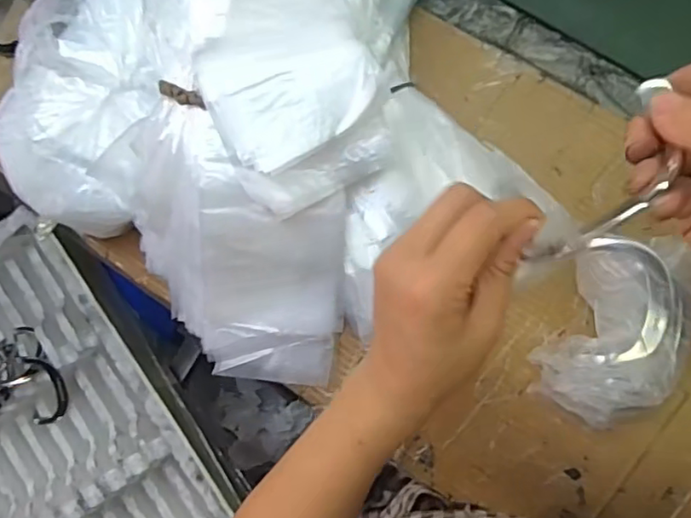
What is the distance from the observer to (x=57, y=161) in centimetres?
48.2

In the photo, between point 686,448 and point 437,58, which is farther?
point 437,58

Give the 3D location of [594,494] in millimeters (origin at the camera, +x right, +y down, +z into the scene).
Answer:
(194, 185, 444)

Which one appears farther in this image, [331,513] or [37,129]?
[37,129]

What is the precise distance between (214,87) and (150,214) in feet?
0.368

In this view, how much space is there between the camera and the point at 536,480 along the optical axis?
45.2 cm

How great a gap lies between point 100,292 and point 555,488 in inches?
22.99

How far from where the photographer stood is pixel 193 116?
1.416ft

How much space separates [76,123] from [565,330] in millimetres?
411

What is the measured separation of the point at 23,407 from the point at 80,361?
100mm

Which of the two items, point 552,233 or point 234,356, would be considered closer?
point 552,233

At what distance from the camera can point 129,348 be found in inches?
28.91

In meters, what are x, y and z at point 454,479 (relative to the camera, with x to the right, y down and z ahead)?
(0.088, 0.180, 0.464)

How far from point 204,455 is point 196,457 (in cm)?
1.5

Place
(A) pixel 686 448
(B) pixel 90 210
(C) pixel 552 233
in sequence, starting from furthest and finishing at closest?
(B) pixel 90 210 > (A) pixel 686 448 > (C) pixel 552 233

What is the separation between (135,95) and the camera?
482mm

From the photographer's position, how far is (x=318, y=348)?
500 mm

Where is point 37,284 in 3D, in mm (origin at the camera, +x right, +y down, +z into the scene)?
(-408, 40, 806)

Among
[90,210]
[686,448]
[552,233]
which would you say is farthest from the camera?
[90,210]

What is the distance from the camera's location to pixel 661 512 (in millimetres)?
435

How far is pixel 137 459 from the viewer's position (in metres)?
0.706

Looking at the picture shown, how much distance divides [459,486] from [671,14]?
0.486 m

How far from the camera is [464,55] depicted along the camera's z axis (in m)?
0.521
